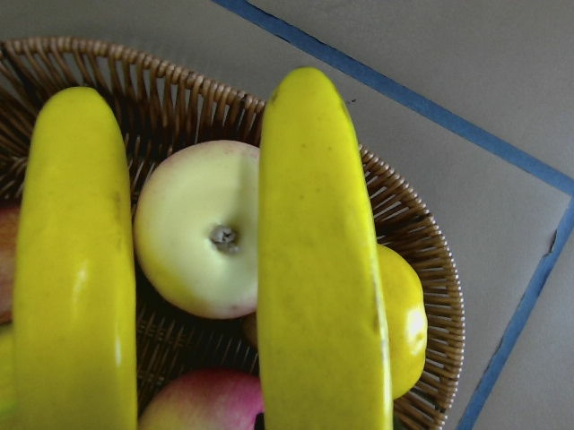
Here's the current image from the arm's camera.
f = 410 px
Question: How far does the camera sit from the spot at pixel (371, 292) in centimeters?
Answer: 10.9

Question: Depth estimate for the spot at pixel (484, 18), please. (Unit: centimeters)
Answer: 24.8

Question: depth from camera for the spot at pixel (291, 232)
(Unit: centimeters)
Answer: 11.3

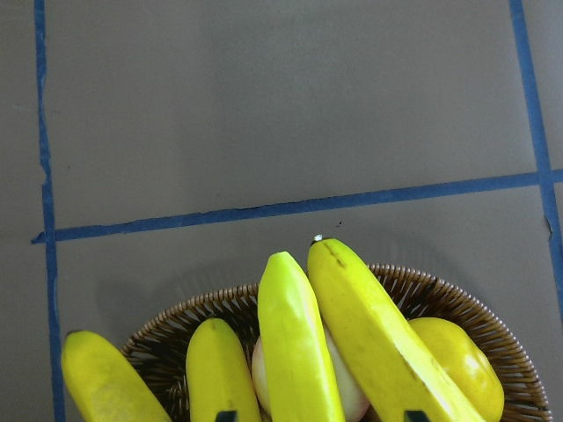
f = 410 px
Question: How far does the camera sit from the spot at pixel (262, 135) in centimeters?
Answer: 33.3

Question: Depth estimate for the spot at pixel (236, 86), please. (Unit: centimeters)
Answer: 33.8

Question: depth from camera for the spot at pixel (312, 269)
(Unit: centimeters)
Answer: 25.2

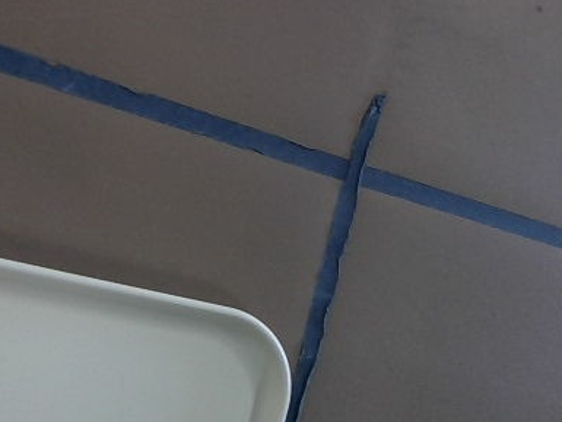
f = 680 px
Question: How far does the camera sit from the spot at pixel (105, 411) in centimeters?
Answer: 26.7

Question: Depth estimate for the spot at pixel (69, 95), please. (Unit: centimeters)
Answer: 26.7

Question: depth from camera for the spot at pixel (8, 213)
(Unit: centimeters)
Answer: 25.9

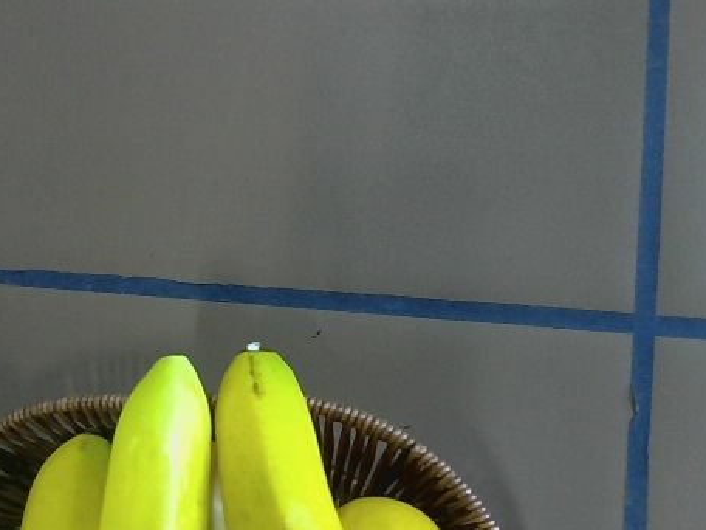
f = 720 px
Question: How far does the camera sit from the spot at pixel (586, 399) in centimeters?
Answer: 34.6

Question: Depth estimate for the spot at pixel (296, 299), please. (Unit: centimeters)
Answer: 37.3

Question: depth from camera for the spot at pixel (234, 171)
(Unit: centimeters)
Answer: 38.7

